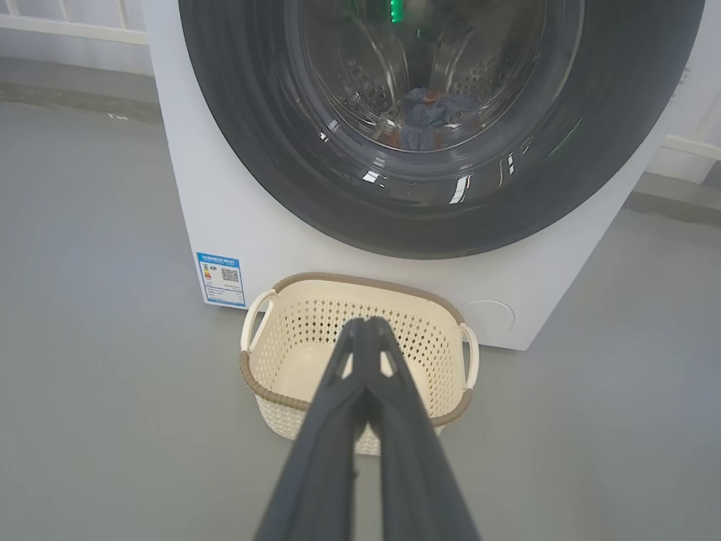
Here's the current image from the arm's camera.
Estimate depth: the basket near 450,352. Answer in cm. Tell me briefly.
Relative to the camera, the basket near 450,352 sits at a depth of 51.9 centimetres.
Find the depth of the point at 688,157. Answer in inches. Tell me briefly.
Along the camera's viewing axis, the point at 688,157 is 49.5 inches out.
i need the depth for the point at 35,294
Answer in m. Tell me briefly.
Measured from the camera, the point at 35,294 is 0.620 metres away.
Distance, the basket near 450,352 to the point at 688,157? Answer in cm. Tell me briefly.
The distance from the basket near 450,352 to the point at 688,157 is 141.5 centimetres.
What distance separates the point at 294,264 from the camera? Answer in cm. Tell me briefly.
The range from the camera to the point at 294,264 is 55.4 centimetres.
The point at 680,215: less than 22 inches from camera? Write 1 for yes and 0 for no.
0
